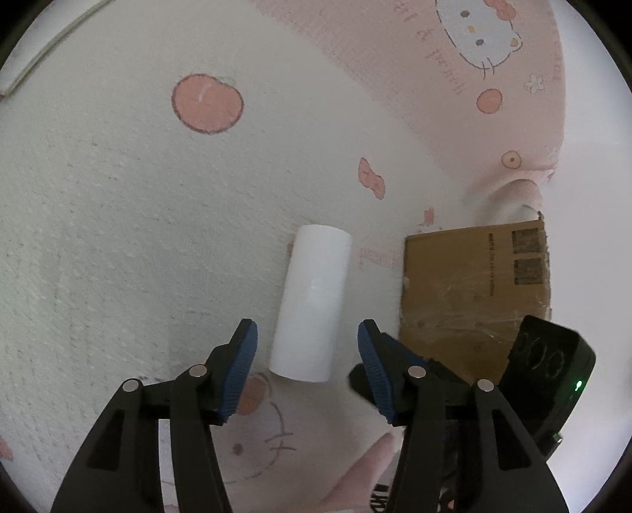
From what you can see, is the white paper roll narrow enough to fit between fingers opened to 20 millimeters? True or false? false
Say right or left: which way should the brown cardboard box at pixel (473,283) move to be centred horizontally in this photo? left
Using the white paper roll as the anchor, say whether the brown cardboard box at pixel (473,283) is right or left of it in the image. right
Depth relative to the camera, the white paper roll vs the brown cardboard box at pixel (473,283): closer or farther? closer
